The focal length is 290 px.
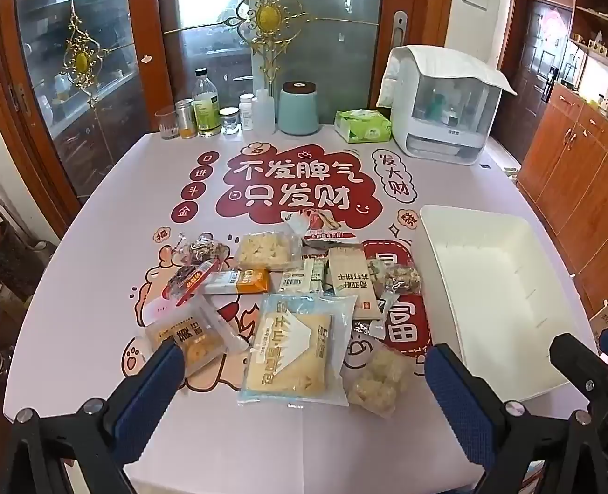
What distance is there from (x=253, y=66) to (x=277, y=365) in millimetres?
748

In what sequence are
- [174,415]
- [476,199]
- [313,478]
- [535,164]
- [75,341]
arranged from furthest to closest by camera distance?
[535,164] → [476,199] → [75,341] → [174,415] → [313,478]

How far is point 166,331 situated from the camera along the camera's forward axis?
313 millimetres

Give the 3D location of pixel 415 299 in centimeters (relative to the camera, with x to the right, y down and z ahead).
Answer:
(16.9, 7.7, 40.5)

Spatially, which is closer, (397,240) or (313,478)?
(313,478)

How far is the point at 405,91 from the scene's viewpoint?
58.2 centimetres

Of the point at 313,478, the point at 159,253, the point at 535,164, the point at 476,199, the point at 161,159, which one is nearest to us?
the point at 313,478

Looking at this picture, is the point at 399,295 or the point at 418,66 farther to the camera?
the point at 418,66

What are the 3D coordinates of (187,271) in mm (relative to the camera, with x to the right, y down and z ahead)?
(-171, 34, 396)

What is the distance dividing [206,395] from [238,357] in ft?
0.216

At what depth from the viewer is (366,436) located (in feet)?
0.905

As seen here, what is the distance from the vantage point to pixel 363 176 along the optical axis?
2.003 feet

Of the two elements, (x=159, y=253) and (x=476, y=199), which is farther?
(x=476, y=199)

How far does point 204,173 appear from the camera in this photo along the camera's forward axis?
609mm

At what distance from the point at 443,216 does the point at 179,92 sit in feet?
2.574

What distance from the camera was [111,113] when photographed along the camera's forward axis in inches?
44.41

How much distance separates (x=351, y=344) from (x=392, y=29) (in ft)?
2.526

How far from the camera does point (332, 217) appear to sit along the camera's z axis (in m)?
0.476

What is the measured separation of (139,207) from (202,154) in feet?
0.722

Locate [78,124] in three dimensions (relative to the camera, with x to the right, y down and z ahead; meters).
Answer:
(-1.227, -0.700, 1.099)

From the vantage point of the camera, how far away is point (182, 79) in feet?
2.252

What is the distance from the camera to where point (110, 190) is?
578mm

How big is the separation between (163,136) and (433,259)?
0.784 metres
